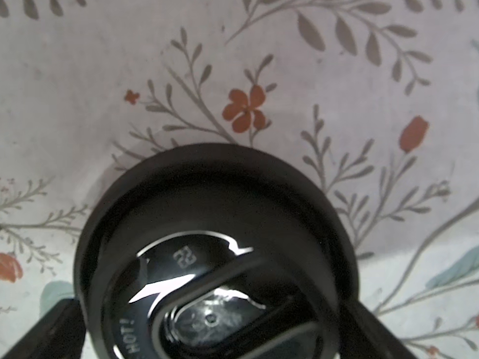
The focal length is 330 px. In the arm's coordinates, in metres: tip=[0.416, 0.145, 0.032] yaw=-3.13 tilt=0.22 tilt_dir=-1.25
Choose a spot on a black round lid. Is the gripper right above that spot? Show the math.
Black round lid: at (211, 284)
Where the gripper would land: (211, 320)
Gap right in the image ≈ 0.000 m
Gap up in the image ≈ 0.015 m
Image right, in the arm's axes = (cos(yaw), sin(yaw)) = (cos(-3.13), sin(-3.13)) = (-1.000, -0.012)
Image up, in the arm's axes = (-sin(yaw), cos(yaw)) = (0.012, -1.000)
Move = gap right × image right + gap up × image up = 0.000 × (-1.000, -0.012) + 0.015 × (0.012, -1.000) = (0.000, -0.015) m
Goal = tip + move = (0.416, 0.145) + (0.000, -0.015) = (0.416, 0.130) m
Distance to move = √(0.000² + (-0.015)²) = 0.015 m
Lined up (within 0.02 m)? 0.015 < 0.02, so yes
